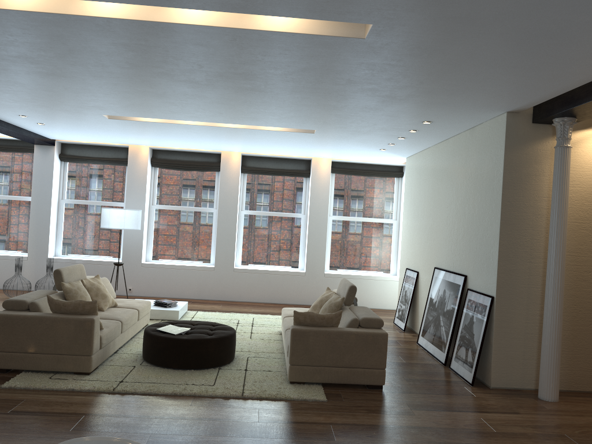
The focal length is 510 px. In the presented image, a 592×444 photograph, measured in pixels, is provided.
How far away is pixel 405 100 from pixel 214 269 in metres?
6.13

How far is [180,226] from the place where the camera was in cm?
1063

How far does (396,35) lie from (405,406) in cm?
329

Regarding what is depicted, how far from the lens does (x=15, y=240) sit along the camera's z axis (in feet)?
34.3

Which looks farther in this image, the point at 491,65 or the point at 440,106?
the point at 440,106

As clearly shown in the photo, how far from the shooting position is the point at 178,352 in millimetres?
5430

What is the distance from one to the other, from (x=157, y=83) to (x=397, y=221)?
6.80 metres

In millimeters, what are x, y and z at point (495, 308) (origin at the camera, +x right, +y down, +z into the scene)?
(2160, 935, 5544)

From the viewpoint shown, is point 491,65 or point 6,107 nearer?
point 491,65

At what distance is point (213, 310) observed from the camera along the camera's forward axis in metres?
9.25

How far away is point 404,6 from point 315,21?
77 cm

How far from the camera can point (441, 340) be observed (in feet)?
21.7

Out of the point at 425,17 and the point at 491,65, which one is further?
the point at 491,65

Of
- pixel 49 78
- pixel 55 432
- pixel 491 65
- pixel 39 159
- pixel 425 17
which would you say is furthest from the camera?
pixel 39 159

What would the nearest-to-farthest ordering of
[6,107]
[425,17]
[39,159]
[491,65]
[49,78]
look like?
[425,17]
[491,65]
[49,78]
[6,107]
[39,159]

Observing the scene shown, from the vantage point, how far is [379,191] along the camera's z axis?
10.9 metres

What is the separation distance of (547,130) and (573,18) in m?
2.69

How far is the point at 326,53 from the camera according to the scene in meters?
4.02

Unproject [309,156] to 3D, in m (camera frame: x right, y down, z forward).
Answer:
(0.27, -1.30, 10.16)

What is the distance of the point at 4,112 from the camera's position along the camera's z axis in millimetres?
7408

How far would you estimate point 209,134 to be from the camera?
327 inches

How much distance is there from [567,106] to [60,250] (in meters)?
9.42

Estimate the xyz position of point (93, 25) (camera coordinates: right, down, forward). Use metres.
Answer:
(-1.47, -1.43, 3.72)
